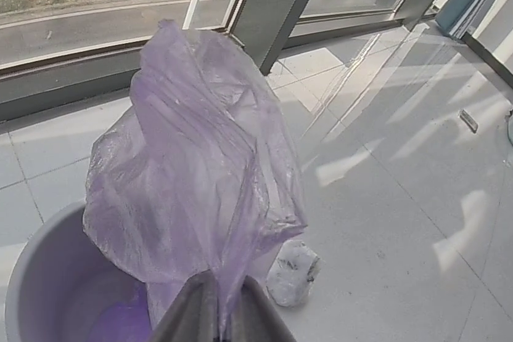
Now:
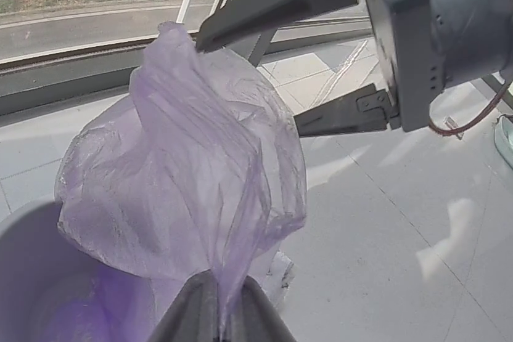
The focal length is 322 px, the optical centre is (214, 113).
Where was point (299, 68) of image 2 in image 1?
[314, 63]
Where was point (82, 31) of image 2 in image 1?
[101, 29]
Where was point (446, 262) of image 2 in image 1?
[461, 254]
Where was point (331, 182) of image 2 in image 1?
[348, 177]
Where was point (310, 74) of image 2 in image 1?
[325, 70]
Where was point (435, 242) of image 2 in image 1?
[451, 234]
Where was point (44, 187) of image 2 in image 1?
[72, 187]
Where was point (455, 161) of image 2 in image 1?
[469, 153]
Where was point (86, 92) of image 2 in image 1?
[108, 90]
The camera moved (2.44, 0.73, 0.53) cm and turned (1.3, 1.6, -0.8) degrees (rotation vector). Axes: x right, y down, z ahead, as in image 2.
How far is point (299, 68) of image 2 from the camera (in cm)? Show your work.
Same point in image 1: (314, 63)
Lens distortion: small
Corrected for the turn = (314, 63) rotated by (-1.3, -1.6, 0.8) degrees = (305, 72)
Shift in x = 305 - 299 = 6 px, too small to triangulate
Depth by eye ≈ 108.0 cm
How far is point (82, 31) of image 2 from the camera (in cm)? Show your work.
Same point in image 1: (101, 29)
Lens distortion: too large to triangulate
Depth by eye ≈ 65.4 cm
